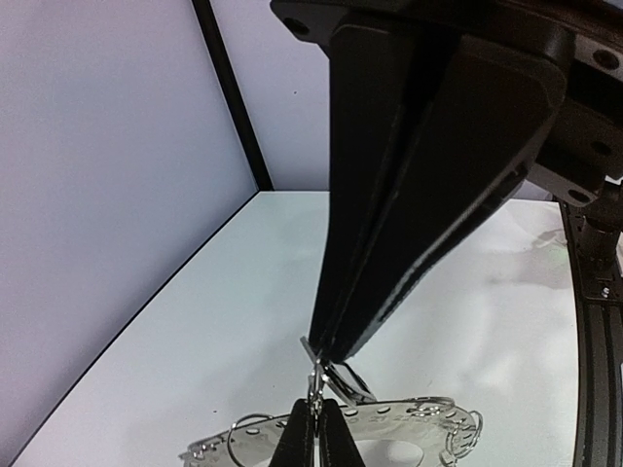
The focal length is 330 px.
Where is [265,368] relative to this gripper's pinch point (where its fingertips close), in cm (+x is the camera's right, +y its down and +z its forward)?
(-5.3, 12.1, 32.1)

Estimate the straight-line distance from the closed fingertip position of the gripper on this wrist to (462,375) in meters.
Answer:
0.31

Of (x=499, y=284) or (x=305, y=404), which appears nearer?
(x=305, y=404)

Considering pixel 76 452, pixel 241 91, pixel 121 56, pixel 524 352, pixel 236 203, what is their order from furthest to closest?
1. pixel 236 203
2. pixel 241 91
3. pixel 121 56
4. pixel 76 452
5. pixel 524 352

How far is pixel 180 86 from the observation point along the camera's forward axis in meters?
0.65

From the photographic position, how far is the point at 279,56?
2.172ft

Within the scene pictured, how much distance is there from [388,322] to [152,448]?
0.35m

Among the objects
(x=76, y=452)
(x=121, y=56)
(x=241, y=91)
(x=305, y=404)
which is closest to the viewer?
(x=305, y=404)

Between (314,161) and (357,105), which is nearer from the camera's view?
(357,105)

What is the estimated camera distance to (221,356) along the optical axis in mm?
448

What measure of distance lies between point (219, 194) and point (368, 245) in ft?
2.50

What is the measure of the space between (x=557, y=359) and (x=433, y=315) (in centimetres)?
17.3

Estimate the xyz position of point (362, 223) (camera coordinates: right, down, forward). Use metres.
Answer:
(0.012, -0.002, 0.067)

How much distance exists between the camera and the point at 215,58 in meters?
0.70

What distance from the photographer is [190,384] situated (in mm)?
418

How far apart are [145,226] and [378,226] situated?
0.65 m

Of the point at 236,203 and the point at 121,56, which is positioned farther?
the point at 236,203

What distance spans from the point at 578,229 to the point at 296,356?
0.49 meters

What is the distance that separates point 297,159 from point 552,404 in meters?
0.73

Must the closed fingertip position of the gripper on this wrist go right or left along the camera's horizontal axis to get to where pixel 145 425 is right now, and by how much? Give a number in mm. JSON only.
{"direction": "left", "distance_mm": 219}

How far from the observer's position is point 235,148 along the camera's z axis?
32.09 inches

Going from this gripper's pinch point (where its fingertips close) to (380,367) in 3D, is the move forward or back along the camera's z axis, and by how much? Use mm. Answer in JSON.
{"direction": "forward", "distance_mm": 277}

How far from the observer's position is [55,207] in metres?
0.46

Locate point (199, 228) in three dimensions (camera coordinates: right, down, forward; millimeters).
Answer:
(-241, -16, 745)

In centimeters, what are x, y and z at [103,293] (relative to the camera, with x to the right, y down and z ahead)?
(-38.0, 11.1, 55.0)

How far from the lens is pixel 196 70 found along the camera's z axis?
0.68 meters

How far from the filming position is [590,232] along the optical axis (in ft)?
1.15
